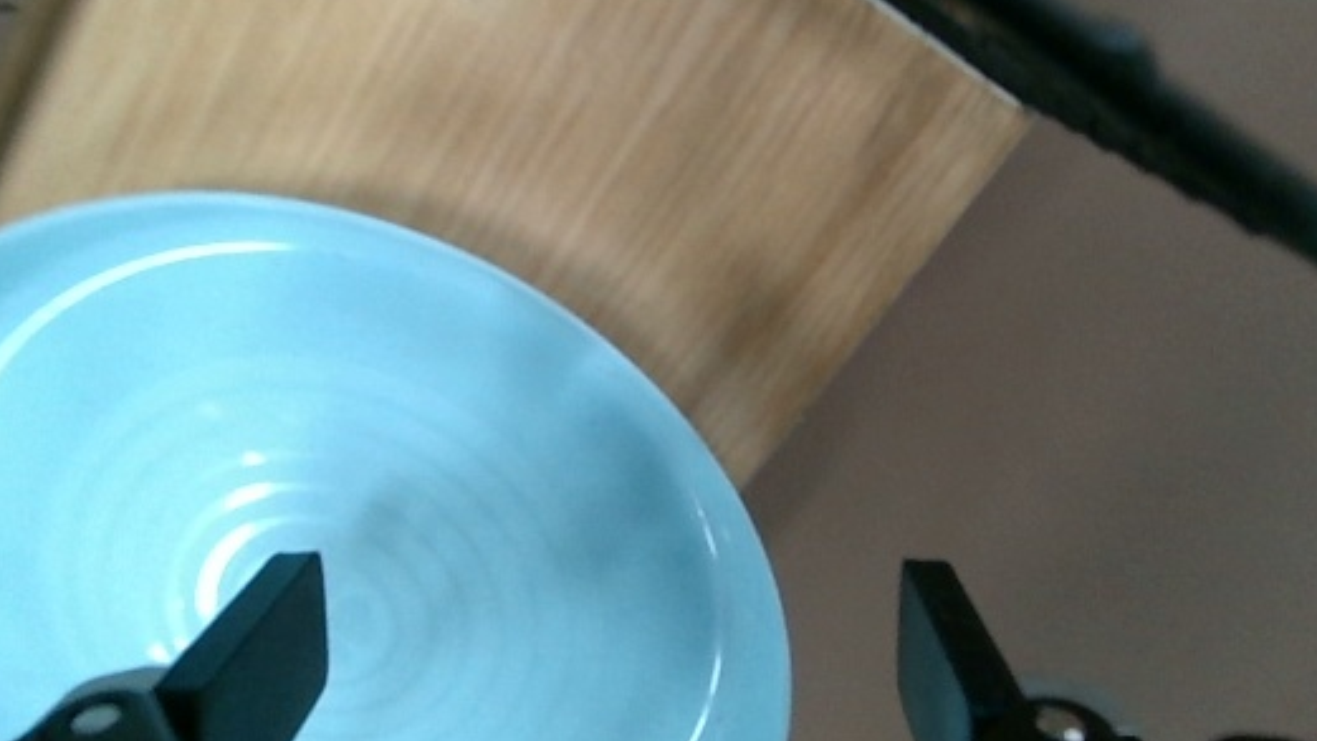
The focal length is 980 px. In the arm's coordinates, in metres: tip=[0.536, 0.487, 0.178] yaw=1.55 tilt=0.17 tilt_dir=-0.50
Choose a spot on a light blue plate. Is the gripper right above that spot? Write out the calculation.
Light blue plate: at (137, 395)
Spot straight below the gripper: (633, 534)
Offset right in the image ≈ -0.090 m
Offset up in the image ≈ 0.026 m
Image right, in the arm's axes = (cos(yaw), sin(yaw)) = (cos(1.55), sin(1.55)) = (0.021, 1.000)
Image up, in the arm's axes = (-sin(yaw), cos(yaw)) = (-1.000, 0.021)
Move = offset right × image right + offset up × image up = -0.090 × (0.021, 1.000) + 0.026 × (-1.000, 0.021) = (-0.028, -0.089) m
Target = tip + move = (0.536, 0.487) + (-0.028, -0.089) = (0.508, 0.398) m
Length of the move = √((-0.028)² + (-0.089)²) = 0.093 m
Lined up (within 0.02 m)? 0.093 ≥ 0.02, so no
